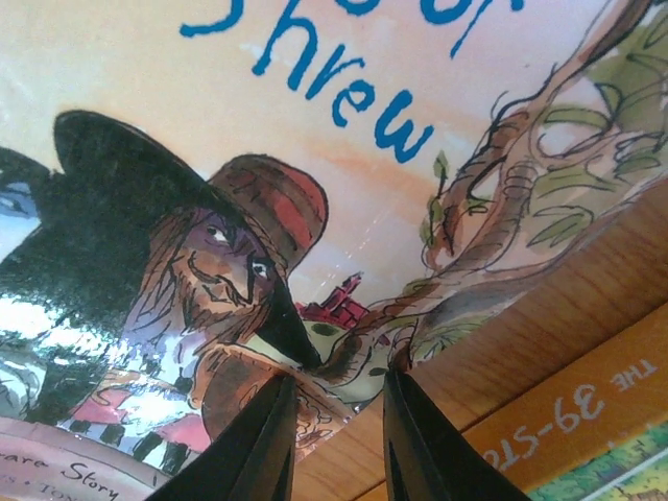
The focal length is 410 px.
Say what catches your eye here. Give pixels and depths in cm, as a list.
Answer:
- cover (313, 125): 6.4 cm

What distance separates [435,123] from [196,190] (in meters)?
0.041

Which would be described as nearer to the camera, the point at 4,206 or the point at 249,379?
the point at 4,206

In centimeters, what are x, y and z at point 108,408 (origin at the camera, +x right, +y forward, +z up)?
(-5.3, 9.4, -3.7)

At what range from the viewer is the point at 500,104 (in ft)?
0.202

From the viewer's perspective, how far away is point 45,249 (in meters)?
0.074

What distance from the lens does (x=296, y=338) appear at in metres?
0.085

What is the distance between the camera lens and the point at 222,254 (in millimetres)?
75

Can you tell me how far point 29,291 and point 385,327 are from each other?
2.76 inches

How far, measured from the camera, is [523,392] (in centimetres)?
9.6

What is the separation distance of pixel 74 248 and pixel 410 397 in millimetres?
69

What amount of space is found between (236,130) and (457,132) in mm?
35

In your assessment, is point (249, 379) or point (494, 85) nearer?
point (494, 85)

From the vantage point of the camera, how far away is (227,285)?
0.259ft

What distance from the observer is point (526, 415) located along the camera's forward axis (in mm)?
91

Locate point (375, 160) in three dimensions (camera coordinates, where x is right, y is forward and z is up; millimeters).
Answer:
(7, 66, 14)

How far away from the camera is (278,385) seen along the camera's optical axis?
0.086m
